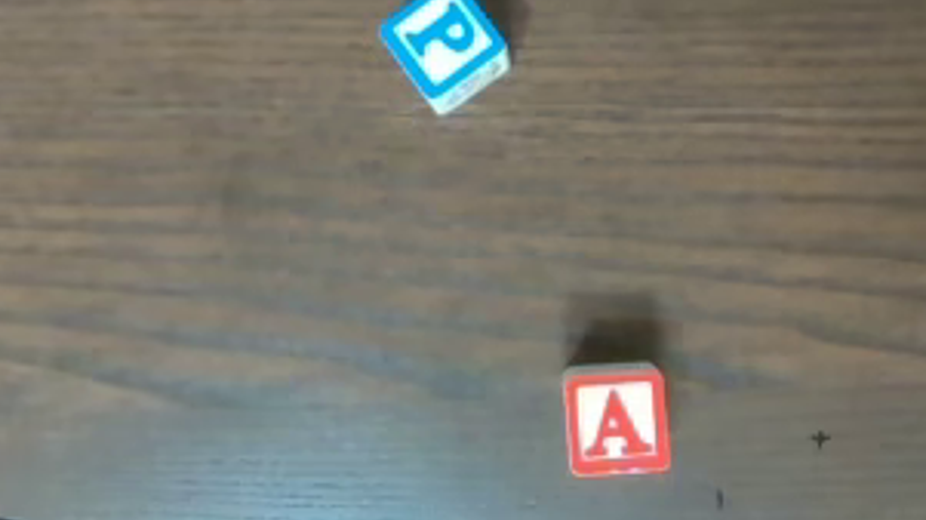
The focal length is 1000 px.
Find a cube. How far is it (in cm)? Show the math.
Location: (613, 392)
Opposite edges: (613, 364), (620, 471)
Size in pixels = √((620 - 613)² + (471 - 364)²) = 107 px
True size ≈ 3.2 cm
Depth = focal length × true size / size in pixels = 1000 × 3.2 / 107 = 29.9 cm
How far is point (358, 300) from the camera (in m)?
0.335
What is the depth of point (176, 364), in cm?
33.8
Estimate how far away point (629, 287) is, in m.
0.330
